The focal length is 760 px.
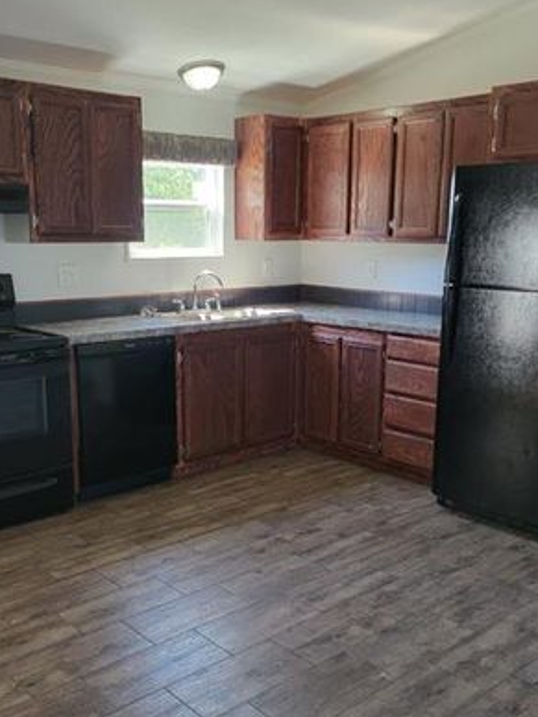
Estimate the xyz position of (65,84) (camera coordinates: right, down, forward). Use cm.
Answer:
(-115, -154, 430)

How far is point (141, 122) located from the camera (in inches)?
171

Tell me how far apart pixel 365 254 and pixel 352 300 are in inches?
13.3

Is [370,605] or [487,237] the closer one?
[370,605]

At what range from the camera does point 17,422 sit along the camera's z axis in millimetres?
3668

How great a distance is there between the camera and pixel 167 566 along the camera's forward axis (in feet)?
10.8

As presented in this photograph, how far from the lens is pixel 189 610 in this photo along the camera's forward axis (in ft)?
9.55

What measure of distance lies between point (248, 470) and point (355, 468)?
26.1 inches

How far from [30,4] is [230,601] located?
2755mm

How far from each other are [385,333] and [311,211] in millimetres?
1151

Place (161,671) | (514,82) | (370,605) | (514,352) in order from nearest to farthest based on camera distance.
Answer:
1. (161,671)
2. (370,605)
3. (514,352)
4. (514,82)

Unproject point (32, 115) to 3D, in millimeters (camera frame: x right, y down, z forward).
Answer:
(-1189, -1218, 3828)

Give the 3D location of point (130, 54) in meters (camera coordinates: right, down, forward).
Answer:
(-0.76, -1.66, 4.19)

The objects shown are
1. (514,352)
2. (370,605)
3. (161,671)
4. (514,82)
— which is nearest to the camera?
(161,671)

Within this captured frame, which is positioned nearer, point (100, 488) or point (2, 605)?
point (2, 605)

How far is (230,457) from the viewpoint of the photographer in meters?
4.70

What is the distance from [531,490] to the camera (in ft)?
11.8

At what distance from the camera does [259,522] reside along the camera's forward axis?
3.82 metres

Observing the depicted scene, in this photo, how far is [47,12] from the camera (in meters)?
3.54

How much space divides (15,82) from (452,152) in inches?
92.5

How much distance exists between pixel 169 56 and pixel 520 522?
3.12m

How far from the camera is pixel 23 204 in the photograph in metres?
3.86

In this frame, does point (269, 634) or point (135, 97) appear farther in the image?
point (135, 97)
